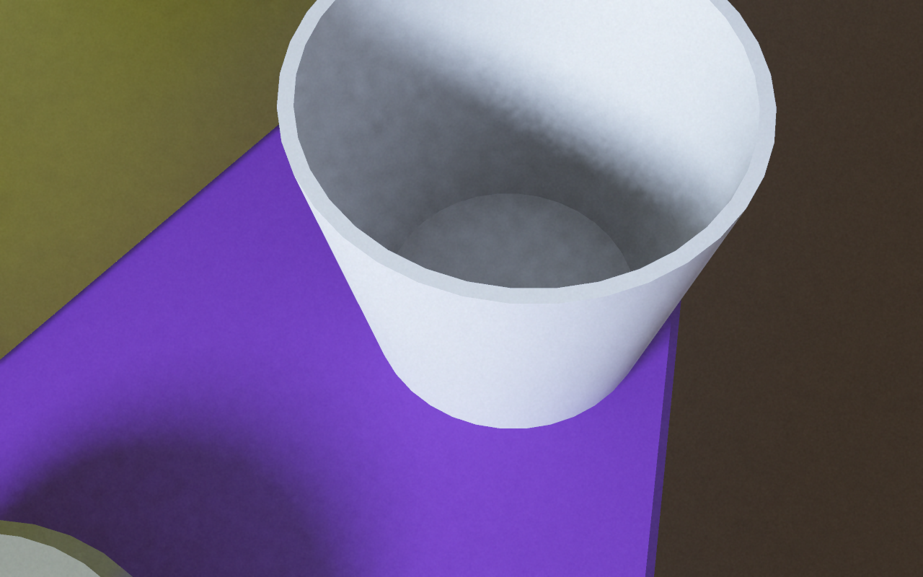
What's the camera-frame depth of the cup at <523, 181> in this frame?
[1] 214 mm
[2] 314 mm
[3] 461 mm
[2] 314 mm
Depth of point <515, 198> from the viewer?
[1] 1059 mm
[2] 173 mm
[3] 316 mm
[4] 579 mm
[3] 316 mm
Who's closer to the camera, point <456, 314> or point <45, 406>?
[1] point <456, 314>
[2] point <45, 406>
[1] point <456, 314>
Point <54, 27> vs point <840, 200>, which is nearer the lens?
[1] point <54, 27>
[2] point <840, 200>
[1] point <54, 27>
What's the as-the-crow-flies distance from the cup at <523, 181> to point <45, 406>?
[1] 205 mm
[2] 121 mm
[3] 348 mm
[2] 121 mm
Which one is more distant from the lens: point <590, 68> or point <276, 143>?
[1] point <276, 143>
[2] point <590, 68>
[1] point <276, 143>
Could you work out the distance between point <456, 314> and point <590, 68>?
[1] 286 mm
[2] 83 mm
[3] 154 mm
[2] 83 mm
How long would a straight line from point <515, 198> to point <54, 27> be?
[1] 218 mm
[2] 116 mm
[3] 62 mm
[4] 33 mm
[2] 116 mm
